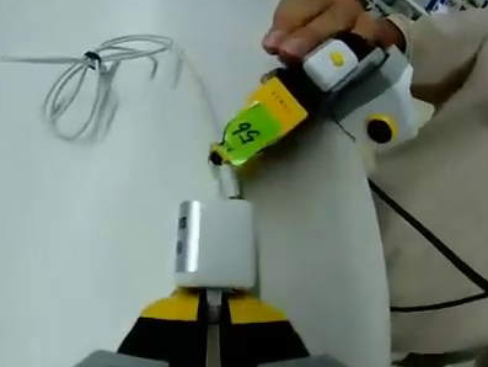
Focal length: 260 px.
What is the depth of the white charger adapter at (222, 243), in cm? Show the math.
Actual span ≈ 3.5 cm
Opposite edges: (176, 243), (255, 243)
Span in pixels = 255 - 176 = 79 px
Distance from the camera = focal length · actual span / span in pixels = 260 · 3.5 / 79 = 11.5 cm
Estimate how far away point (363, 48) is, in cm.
13.6
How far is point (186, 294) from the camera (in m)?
0.102
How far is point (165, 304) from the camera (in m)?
0.092
